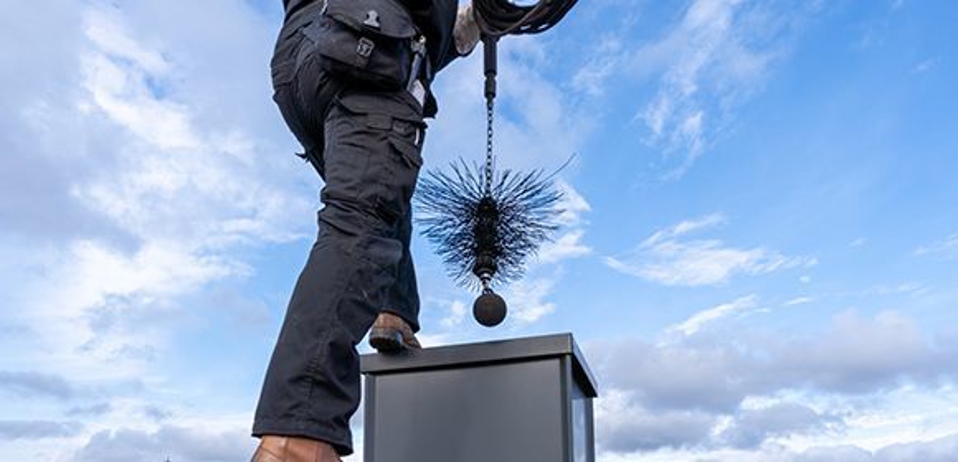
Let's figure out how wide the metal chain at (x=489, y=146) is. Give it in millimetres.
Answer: 13 millimetres.
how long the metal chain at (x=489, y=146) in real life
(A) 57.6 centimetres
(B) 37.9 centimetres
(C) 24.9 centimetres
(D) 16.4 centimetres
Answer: C
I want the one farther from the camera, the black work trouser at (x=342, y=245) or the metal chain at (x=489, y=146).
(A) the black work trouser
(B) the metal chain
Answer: B
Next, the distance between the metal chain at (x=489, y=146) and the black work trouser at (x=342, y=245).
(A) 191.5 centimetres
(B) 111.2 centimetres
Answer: B
